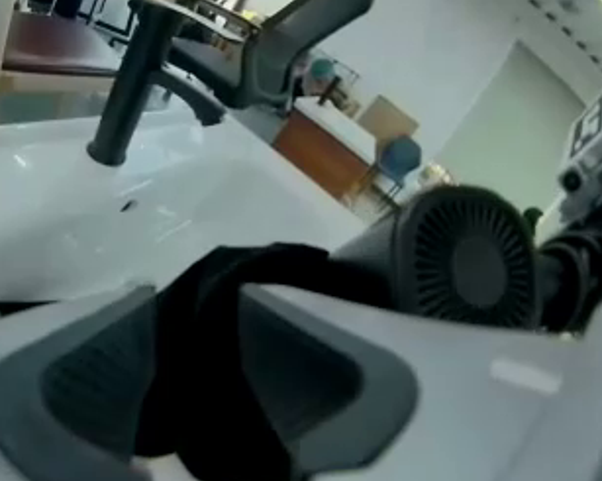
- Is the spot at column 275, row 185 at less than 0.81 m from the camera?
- Yes.
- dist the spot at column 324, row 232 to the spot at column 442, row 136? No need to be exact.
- 3.80 m.
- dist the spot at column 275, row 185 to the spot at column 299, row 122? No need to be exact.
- 0.89 m.
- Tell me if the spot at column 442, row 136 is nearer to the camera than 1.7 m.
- No.
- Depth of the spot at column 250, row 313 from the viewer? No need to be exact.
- 0.10 m.
